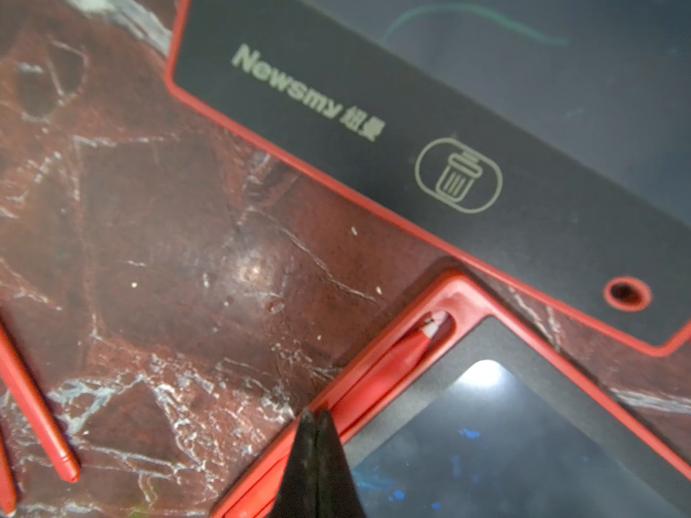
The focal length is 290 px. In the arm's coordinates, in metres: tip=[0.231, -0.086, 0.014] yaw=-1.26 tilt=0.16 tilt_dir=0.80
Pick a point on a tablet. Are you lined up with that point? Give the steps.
Tablet: pixel (552, 448)
Going straight down, the gripper lands at: (316, 410)
Offset right in the image ~ 0.073 m
Offset up in the image ~ -0.004 m
Image right, in the arm's axes = (cos(yaw), sin(yaw)) = (cos(-1.26), sin(-1.26)) = (0.306, -0.952)
Image up, in the arm's axes = (-sin(yaw), cos(yaw)) = (0.952, 0.306)
Move = offset right * image right + offset up * image up = 0.073 * (0.306, -0.952) + (-0.004) * (0.952, 0.306) = (0.019, -0.071) m
New position = tip + move = (0.231, -0.086) + (0.019, -0.071) = (0.250, -0.157) m
Distance to move = sqrt(0.019**2 + (-0.071)**2) = 0.073 m
Lined up (within 0.02 m)? 0.073 >= 0.02, so no
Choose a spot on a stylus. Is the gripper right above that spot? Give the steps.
Stylus: pixel (388, 365)
Going straight down, the gripper lands at: (316, 410)
Offset right in the image ~ 0.022 m
Offset up in the image ~ 0.022 m
Image right, in the arm's axes = (cos(yaw), sin(yaw)) = (cos(-1.26), sin(-1.26)) = (0.306, -0.952)
Image up, in the arm's axes = (-sin(yaw), cos(yaw)) = (0.952, 0.306)
Move = offset right * image right + offset up * image up = 0.022 * (0.306, -0.952) + 0.022 * (0.952, 0.306) = (0.028, -0.014) m
New position = tip + move = (0.231, -0.086) + (0.028, -0.014) = (0.259, -0.100) m
Distance to move = sqrt(0.028**2 + (-0.014)**2) = 0.031 m
Lined up (within 0.02 m)? 0.031 >= 0.02, so no
